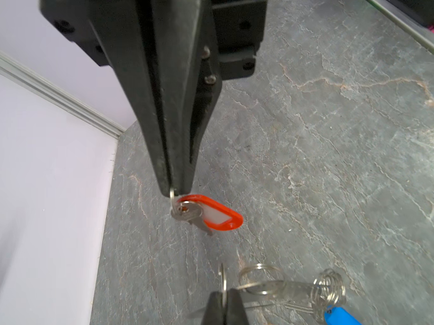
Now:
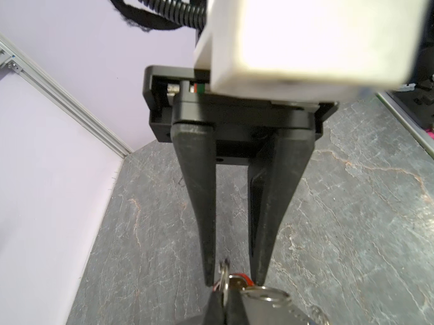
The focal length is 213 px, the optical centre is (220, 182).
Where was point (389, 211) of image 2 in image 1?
[391, 126]
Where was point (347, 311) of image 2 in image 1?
[352, 234]
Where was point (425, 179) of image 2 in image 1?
[429, 82]
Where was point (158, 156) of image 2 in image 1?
hidden
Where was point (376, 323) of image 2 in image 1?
[382, 240]
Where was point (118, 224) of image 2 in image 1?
[123, 202]
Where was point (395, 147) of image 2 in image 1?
[394, 56]
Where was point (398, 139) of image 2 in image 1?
[398, 45]
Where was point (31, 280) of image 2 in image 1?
[52, 266]
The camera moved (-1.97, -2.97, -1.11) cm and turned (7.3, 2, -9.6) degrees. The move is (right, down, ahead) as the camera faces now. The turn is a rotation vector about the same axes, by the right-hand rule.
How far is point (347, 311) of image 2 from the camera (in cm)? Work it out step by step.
Same point in image 1: (352, 234)
Lens distortion: small, but non-square pixels can throw off triangulation
Depth ~ 23.4 cm
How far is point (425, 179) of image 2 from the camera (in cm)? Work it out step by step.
Same point in image 1: (429, 82)
Lens distortion: small, but non-square pixels can throw off triangulation
Depth ~ 26.3 cm
